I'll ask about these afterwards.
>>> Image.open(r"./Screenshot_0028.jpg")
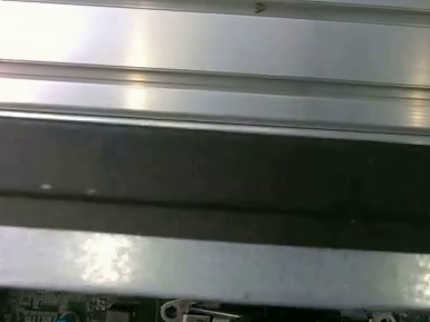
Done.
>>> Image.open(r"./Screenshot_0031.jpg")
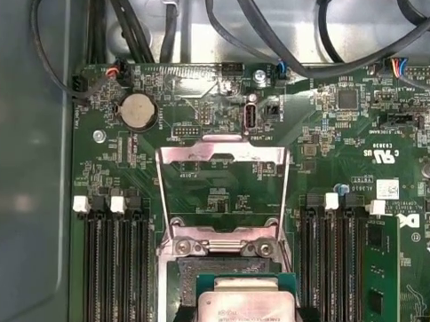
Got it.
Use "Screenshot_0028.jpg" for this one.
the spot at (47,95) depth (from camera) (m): 0.232
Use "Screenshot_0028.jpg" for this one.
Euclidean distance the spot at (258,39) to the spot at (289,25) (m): 0.018
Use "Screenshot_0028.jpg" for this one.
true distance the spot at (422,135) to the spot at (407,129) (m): 0.008
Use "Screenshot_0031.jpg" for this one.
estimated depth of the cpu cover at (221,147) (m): 0.206
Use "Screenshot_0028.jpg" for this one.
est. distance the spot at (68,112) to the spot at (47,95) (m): 0.014
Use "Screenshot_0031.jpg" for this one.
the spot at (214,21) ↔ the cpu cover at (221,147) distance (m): 0.070
